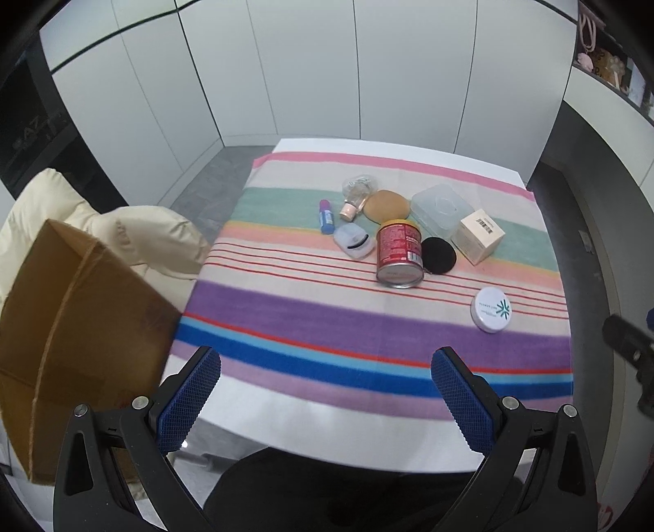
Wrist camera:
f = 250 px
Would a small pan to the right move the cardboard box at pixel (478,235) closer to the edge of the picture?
No
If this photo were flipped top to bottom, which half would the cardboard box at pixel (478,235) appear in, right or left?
Right
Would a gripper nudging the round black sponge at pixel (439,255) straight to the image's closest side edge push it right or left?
Right
